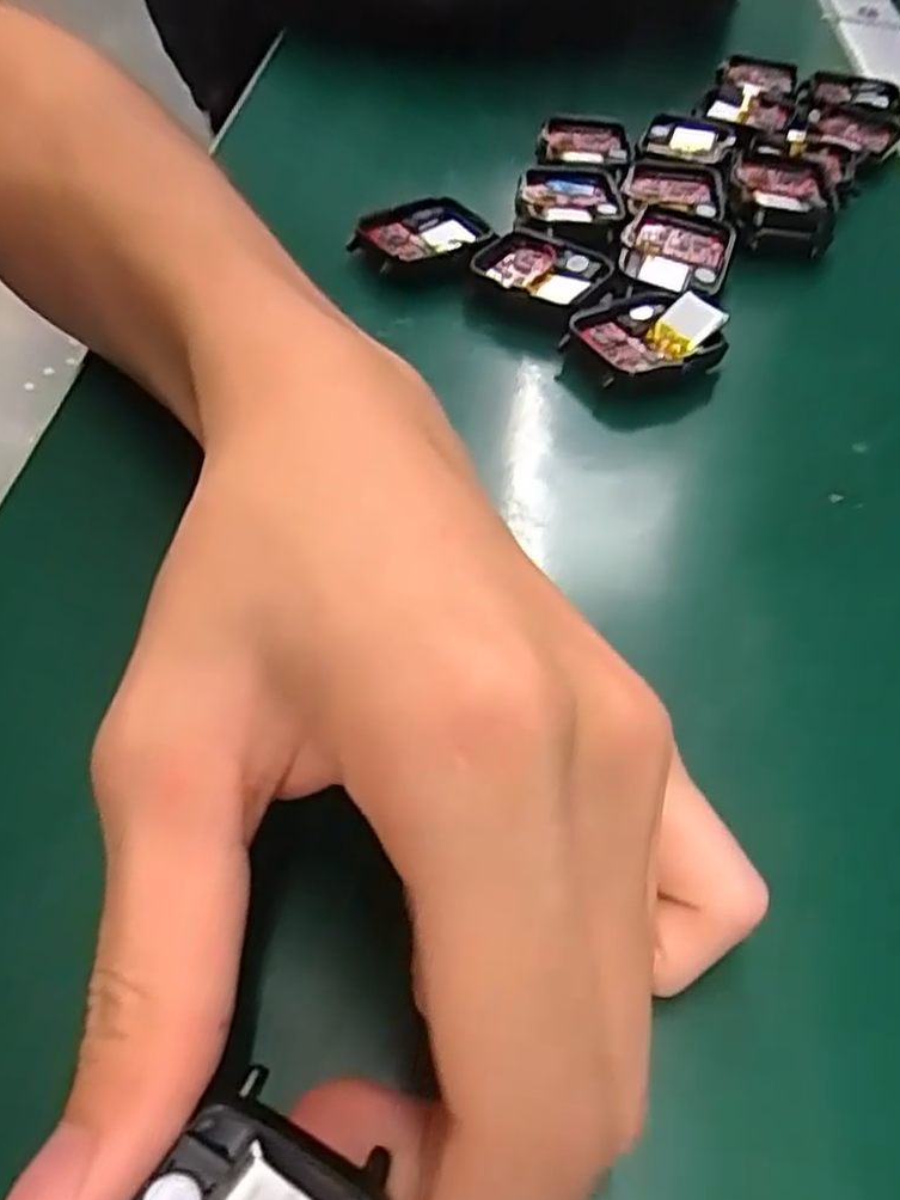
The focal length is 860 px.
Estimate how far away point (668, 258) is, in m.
0.29
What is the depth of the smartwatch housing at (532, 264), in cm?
28.8
